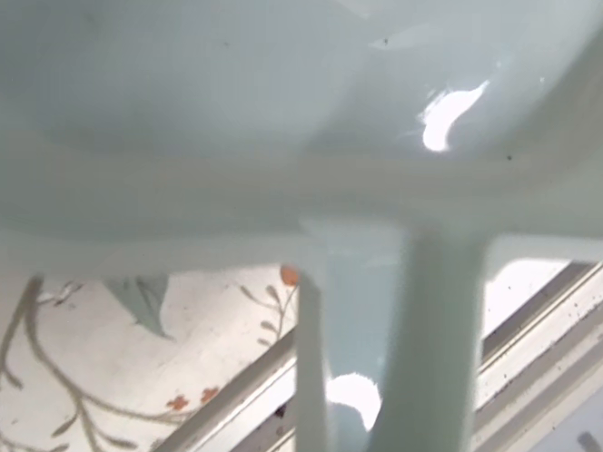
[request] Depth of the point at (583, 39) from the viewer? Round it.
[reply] 10 cm.
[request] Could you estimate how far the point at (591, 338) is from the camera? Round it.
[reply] 17 cm, roughly.
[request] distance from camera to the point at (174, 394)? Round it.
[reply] 14 cm, roughly.
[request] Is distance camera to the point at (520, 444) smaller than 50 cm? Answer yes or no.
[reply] Yes.
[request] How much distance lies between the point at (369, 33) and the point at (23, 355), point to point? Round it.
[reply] Close to 9 cm.
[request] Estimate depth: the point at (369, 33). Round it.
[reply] It's about 10 cm away.
